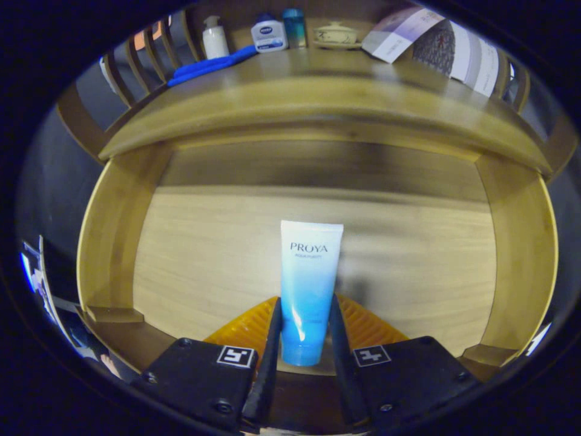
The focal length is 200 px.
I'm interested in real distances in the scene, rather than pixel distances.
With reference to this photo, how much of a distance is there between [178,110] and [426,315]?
329mm

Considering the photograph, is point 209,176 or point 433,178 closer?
point 433,178

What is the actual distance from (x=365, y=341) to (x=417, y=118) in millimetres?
148

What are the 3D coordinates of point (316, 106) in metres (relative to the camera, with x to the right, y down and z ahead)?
(0.014, -0.078, 0.099)

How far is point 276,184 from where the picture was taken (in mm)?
209

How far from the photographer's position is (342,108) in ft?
0.317

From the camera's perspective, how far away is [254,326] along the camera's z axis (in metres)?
0.095

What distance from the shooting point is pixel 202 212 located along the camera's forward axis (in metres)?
0.213

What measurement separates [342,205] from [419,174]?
0.346 feet

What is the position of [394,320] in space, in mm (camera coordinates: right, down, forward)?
(89, 105, 131)

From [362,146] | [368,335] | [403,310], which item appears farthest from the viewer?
[362,146]

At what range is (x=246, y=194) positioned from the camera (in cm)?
21.1

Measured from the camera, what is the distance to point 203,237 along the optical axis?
20.0 cm

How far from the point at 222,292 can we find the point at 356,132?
0.250m

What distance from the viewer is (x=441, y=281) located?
0.439ft

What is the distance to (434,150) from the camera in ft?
0.615

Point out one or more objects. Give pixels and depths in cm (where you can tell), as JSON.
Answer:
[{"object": "tube", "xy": [308, 290], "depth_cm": 11.8}, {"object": "countertop", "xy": [304, 97], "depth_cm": 10.3}, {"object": "drawer", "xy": [110, 243]}]

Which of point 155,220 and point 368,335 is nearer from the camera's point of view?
point 368,335
